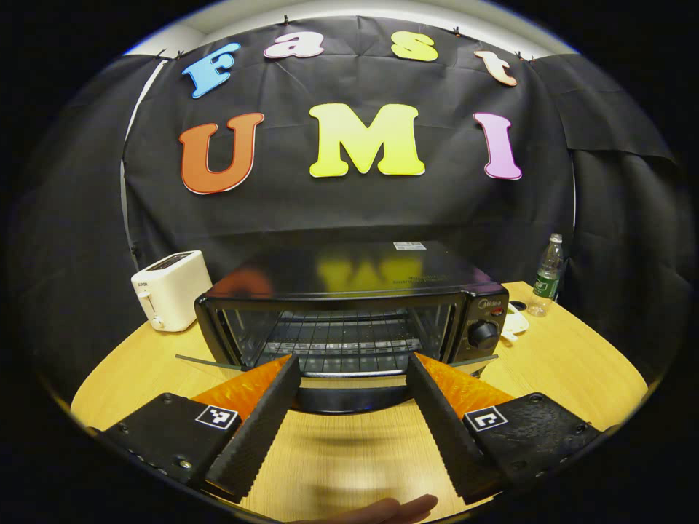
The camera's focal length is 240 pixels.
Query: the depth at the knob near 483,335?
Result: approx. 0.189 meters
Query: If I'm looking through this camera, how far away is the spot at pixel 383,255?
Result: approx. 0.307 meters
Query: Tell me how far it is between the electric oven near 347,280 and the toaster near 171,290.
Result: approx. 0.393 meters
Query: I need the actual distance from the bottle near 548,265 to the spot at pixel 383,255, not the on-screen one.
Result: approx. 0.357 meters
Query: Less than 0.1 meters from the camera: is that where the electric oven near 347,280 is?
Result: no
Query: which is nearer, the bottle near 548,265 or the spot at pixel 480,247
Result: the bottle near 548,265
